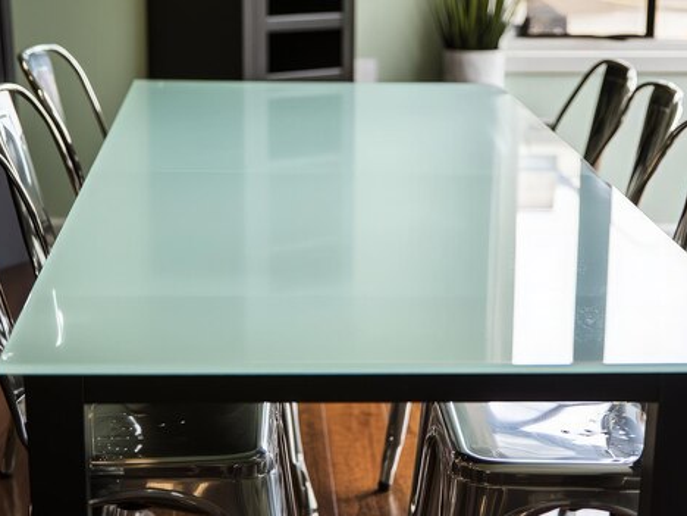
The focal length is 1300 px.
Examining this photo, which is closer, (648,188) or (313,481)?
(313,481)

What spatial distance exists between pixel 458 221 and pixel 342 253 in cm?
27

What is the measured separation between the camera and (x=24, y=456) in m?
2.82

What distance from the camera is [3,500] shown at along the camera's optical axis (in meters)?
2.61

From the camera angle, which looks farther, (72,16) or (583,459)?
(72,16)

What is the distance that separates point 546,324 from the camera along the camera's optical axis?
1.48 m

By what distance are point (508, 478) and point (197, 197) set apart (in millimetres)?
692

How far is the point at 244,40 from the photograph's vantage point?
4003mm

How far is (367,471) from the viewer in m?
2.79

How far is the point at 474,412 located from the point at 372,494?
0.81 metres

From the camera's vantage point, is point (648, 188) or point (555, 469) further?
point (648, 188)

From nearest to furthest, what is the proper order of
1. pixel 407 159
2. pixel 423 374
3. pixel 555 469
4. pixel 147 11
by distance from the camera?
pixel 423 374 → pixel 555 469 → pixel 407 159 → pixel 147 11

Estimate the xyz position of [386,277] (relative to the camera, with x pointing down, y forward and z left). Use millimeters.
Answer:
(24, 1648, -55)

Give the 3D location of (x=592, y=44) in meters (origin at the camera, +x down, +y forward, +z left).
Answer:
(-0.75, 4.58, -0.88)

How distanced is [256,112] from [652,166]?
0.93m

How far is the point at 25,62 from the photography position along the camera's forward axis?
9.55ft

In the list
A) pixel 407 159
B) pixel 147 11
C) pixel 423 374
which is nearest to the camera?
pixel 423 374

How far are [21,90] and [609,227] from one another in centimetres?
124

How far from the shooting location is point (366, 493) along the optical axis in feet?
8.79

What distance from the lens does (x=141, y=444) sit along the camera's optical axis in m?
1.80

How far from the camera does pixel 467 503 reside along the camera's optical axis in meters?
1.75

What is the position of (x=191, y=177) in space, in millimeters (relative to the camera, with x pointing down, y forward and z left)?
(-139, 2239, 261)

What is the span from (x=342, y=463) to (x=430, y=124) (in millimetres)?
767
